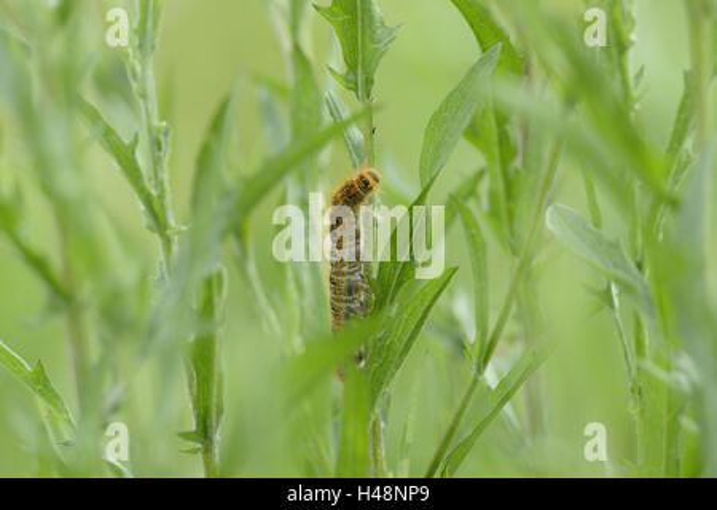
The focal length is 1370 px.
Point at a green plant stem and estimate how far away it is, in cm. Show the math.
Location: (505, 308)
Edge pixels: (429, 477), (560, 142)
Span in pixels = √((560 − 429)² + (477 − 142)²) = 360 px
Physical span ≈ 9.7 cm
Distance = focal length × physical span ÷ span in pixels = 1370 × 9.7 ÷ 360 = 36.9 cm
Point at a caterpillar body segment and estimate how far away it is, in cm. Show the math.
Location: (349, 251)
Edge pixels: (338, 329), (360, 171)
Span in pixels = √((360 − 338)² + (329 − 171)²) = 160 px
Physical span ≈ 4.7 cm
Distance = focal length × physical span ÷ span in pixels = 1370 × 4.7 ÷ 160 = 40.2 cm
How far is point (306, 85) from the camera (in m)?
0.416
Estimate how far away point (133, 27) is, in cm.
37.8
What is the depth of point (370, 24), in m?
0.372
